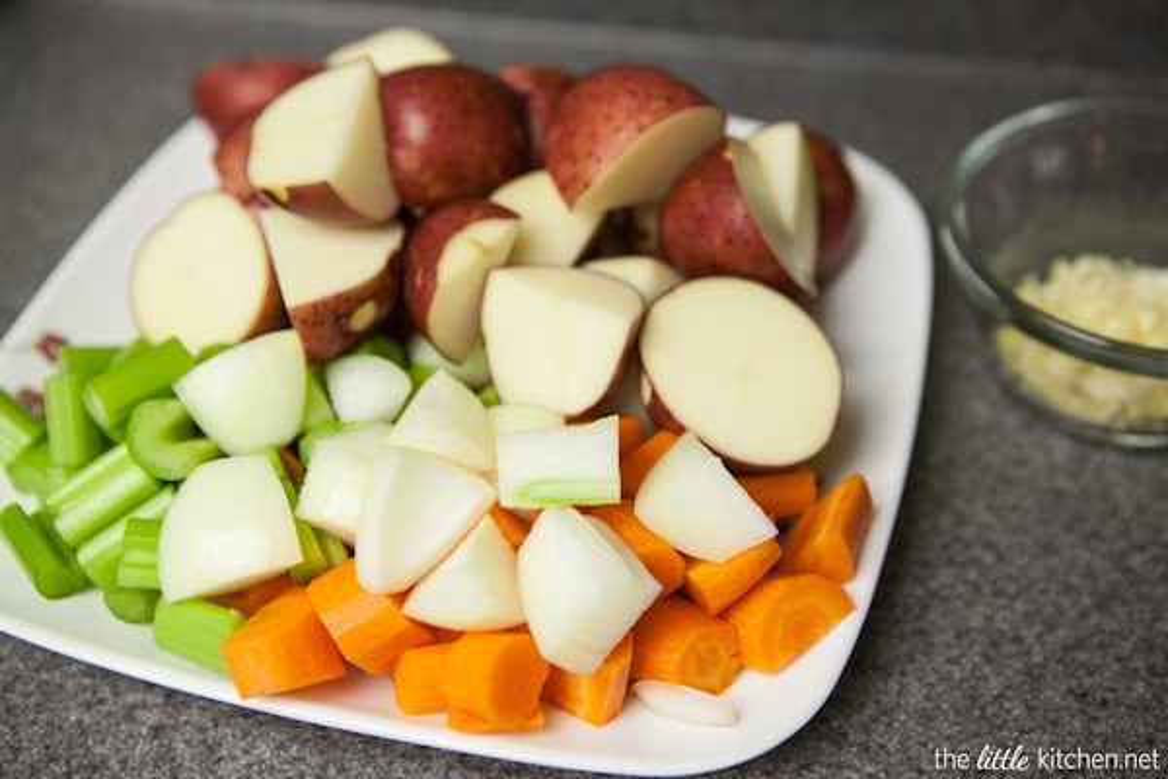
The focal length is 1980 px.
In real life, the celery stick seen at (135, 382) is about 2.9 cm long.
Width-wise, the chopped carrot seen at (283, 649) comes in at 2.4 cm.
To grasp the red potato seen at (740, 372), the gripper must open about 4.2 cm.
A grasp on the cut vegetable seen at (581, 589) requires a jaw opening of about 2.9 cm.
To fit around the chopped celery seen at (100, 495), the fingers should spread 1.5 cm.
